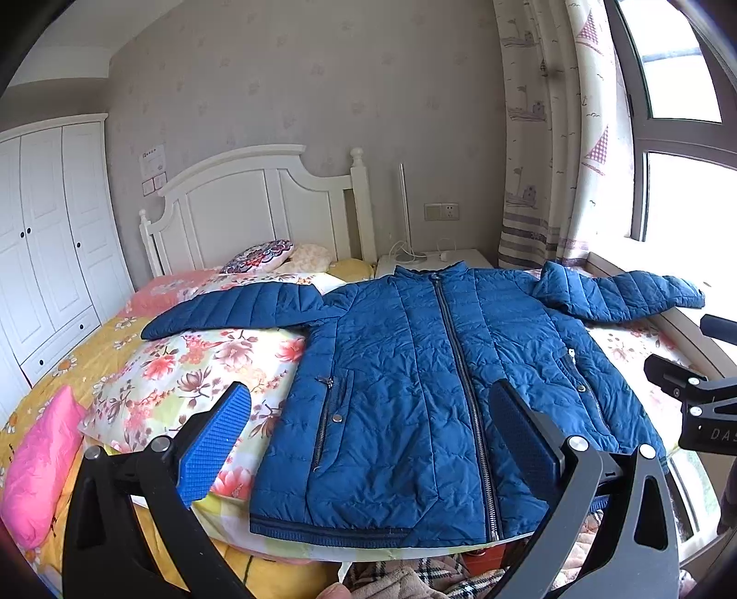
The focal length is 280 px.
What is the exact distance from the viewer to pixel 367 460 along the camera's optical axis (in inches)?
11.42

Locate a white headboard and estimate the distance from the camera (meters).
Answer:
(258, 207), 1.384 meters

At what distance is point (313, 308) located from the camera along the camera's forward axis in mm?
594

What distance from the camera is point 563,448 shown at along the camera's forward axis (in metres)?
0.06

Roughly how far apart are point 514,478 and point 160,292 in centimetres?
168.1

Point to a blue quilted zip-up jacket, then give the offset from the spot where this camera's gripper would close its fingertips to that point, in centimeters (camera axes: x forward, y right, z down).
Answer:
(414, 392), offset (24.7, 6.1, 8.7)

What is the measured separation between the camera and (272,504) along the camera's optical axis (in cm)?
23.4

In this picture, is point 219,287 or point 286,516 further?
point 219,287

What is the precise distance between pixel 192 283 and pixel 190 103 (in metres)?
1.13

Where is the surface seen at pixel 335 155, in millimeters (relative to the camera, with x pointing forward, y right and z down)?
(1270, -174, -737)

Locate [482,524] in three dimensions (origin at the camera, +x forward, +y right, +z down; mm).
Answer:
(198, 108, 212)

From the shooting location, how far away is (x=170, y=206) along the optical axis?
4.616 ft

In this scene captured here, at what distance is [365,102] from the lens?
3.715 ft

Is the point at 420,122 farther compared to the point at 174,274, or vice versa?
the point at 174,274

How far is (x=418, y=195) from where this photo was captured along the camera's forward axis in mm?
1328

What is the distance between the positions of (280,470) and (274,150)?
1.43 meters

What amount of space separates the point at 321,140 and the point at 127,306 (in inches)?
58.51

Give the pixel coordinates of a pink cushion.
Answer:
(41,466)

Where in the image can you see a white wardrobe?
[50,240]

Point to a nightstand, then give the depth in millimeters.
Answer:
[433, 262], 1284 millimeters

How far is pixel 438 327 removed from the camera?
521mm

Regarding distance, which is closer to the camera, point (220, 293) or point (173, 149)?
point (220, 293)
